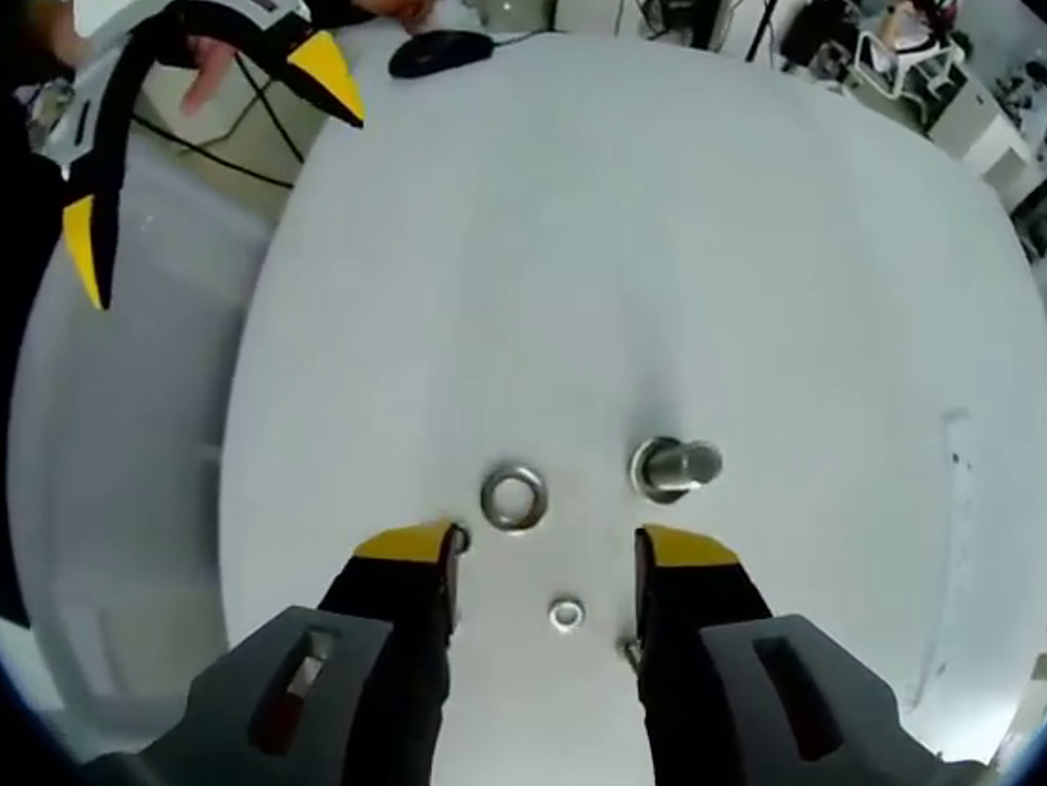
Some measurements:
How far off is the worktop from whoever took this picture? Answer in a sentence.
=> The camera sees the worktop at a depth of 27.3 cm.
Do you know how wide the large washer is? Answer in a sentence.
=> The span of the large washer from edge to edge is 3.6 cm.
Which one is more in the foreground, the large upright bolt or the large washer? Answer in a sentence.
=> Comparing the large upright bolt and the large washer, the smaller distance from the camera belongs to the large upright bolt.
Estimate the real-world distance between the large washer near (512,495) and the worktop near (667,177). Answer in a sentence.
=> The 3D distance between the large washer and the worktop comes to 24.9 cm.
